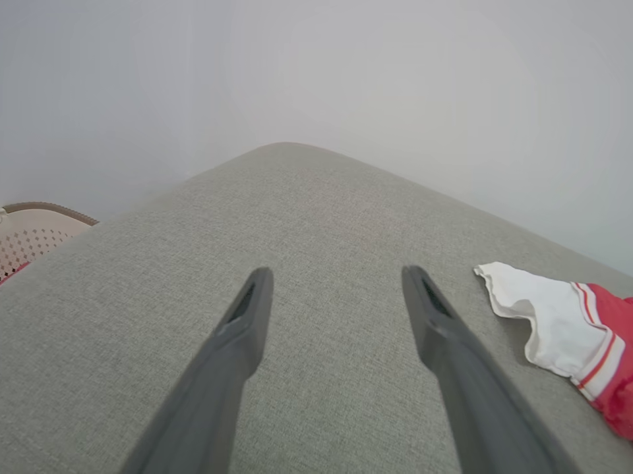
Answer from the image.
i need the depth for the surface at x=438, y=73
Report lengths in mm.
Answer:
About 522 millimetres.
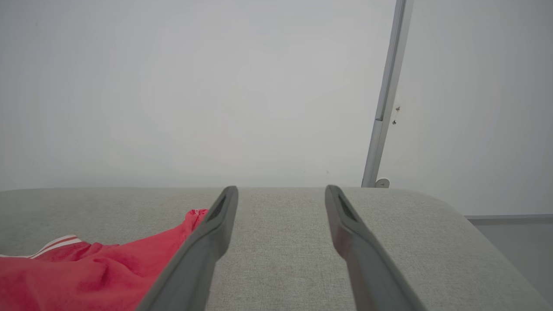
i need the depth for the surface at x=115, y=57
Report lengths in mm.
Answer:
About 474 millimetres.
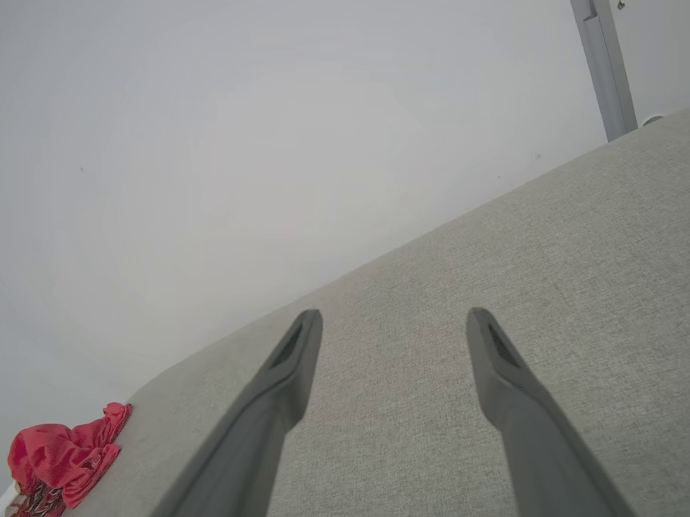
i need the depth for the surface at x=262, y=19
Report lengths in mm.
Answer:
About 497 millimetres.
